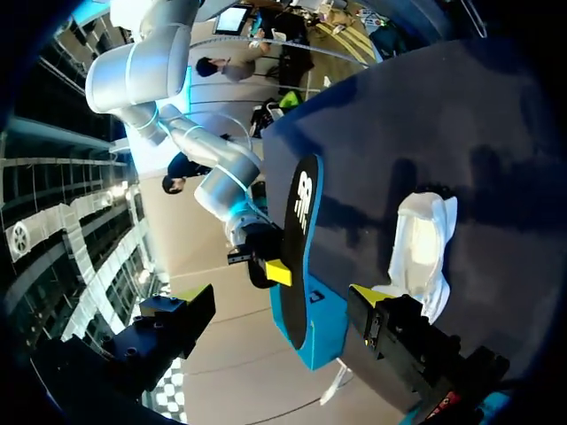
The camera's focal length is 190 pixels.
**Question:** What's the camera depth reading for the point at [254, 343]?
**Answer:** 190 cm.

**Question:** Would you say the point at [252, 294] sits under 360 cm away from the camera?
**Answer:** Yes.

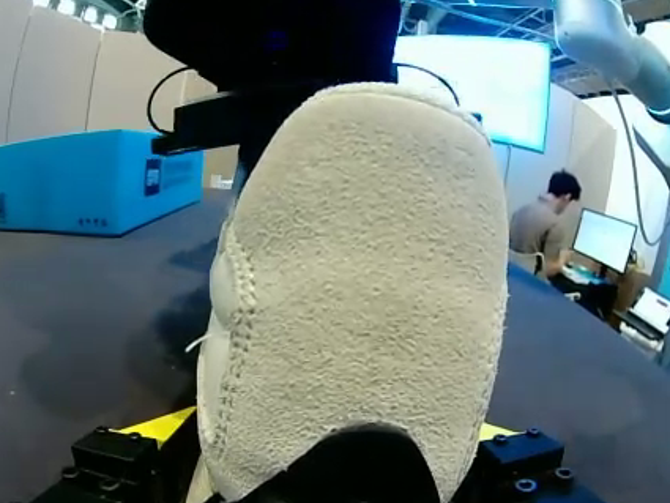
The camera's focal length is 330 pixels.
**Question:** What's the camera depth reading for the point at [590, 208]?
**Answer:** 205 cm.

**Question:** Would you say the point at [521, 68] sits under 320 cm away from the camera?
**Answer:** Yes.

